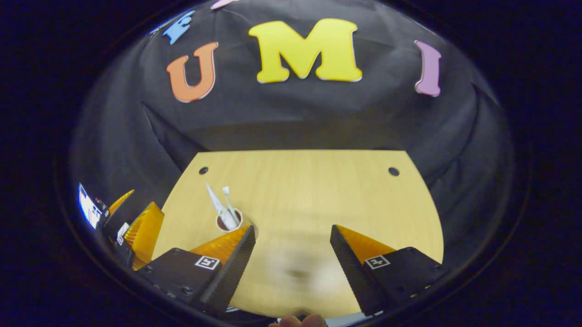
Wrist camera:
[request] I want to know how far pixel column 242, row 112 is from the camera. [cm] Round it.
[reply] roughly 55 cm
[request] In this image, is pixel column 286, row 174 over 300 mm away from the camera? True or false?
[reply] true
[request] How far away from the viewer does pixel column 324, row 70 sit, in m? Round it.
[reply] roughly 0.39 m
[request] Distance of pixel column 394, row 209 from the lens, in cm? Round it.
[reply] roughly 39 cm
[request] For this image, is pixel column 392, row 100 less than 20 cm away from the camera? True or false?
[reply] false
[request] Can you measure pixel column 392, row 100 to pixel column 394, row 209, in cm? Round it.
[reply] roughly 44 cm
